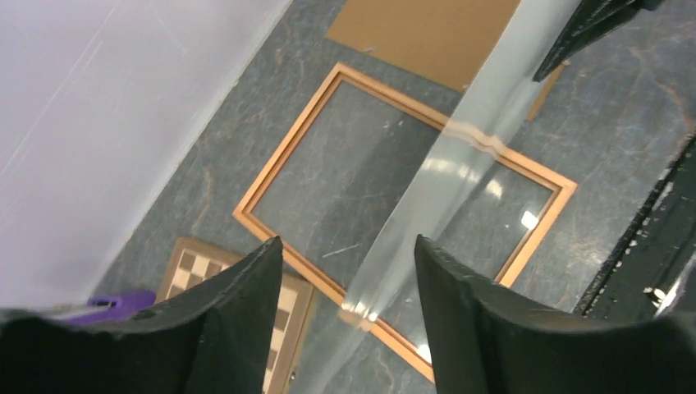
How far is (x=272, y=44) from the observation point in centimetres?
71.4

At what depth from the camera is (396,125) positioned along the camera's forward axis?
1.953 ft

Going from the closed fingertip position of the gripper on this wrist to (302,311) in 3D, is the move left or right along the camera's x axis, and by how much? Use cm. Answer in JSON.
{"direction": "left", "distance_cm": 7.8}

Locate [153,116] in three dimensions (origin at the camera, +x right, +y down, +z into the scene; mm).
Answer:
(-365, -149, 644)

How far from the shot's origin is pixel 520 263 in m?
0.48

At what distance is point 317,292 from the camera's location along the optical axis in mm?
569

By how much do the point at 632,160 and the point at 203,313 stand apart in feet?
1.92

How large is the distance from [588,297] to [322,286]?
368mm

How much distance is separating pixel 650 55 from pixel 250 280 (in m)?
0.65

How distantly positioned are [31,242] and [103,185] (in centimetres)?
13.7

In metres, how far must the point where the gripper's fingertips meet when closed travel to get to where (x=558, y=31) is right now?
0.22

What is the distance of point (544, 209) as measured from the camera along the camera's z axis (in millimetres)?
495

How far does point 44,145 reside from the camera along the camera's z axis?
1.746 feet

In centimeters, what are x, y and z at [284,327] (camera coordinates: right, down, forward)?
(-10.8, 19.9, 55.1)

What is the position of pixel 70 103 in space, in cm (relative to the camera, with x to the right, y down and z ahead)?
(-42.8, -14.4, 53.2)

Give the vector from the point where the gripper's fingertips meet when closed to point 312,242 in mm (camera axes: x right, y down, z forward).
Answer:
(-67, 55, 445)

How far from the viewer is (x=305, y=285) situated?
1.830 ft

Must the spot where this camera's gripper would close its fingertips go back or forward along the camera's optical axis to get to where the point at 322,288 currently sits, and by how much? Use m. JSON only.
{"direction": "forward", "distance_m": 0.407}

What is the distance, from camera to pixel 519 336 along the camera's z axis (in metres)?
0.07

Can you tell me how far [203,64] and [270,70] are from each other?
123mm

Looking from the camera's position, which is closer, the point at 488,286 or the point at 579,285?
the point at 488,286

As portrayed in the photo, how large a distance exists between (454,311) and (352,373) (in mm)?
481

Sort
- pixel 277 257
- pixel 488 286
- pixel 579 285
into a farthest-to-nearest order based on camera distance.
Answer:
pixel 579 285 → pixel 277 257 → pixel 488 286

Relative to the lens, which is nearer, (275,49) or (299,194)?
(299,194)

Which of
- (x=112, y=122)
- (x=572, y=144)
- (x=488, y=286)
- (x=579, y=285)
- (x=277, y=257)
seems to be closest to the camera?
(x=488, y=286)

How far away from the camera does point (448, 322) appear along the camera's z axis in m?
0.11
